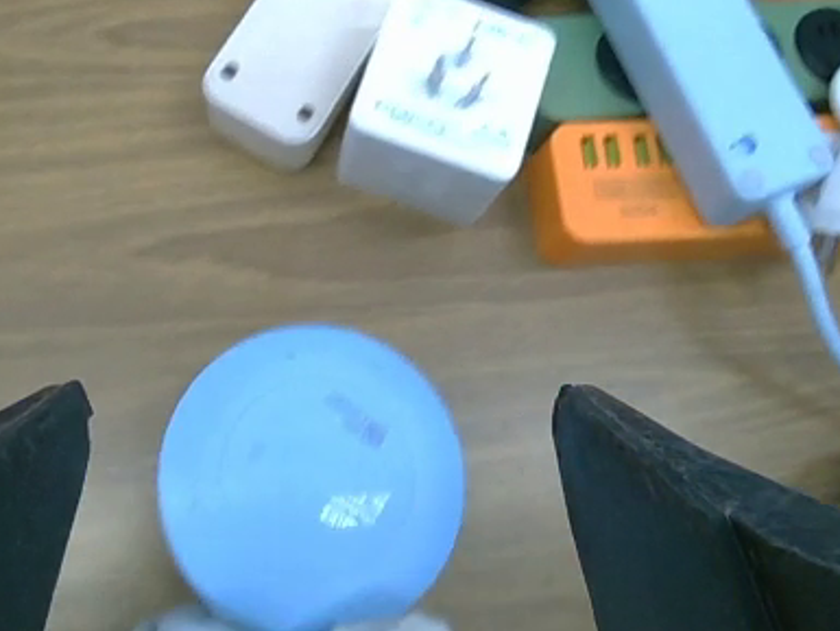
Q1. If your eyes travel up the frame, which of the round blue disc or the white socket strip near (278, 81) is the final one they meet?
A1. The white socket strip

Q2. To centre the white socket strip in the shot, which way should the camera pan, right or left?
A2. Left

